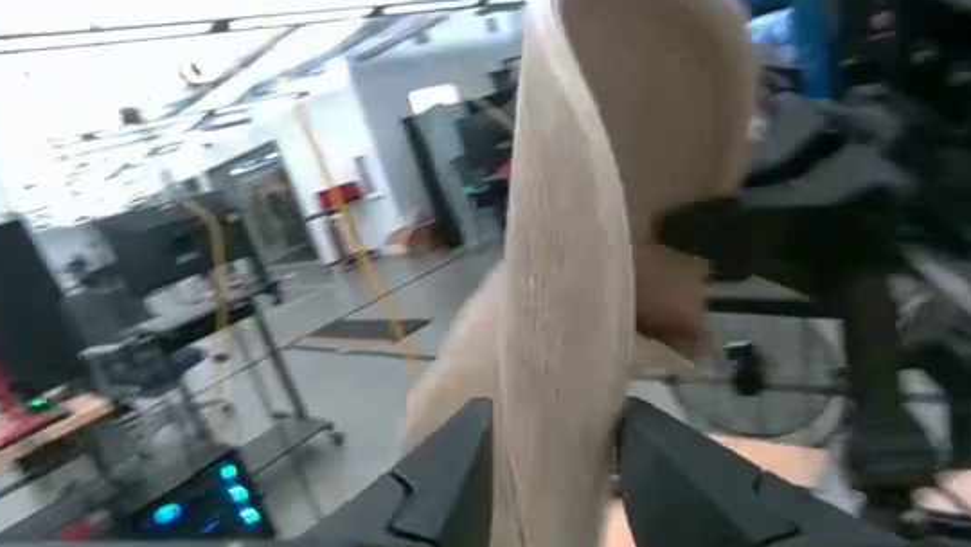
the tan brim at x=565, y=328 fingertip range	0.7in
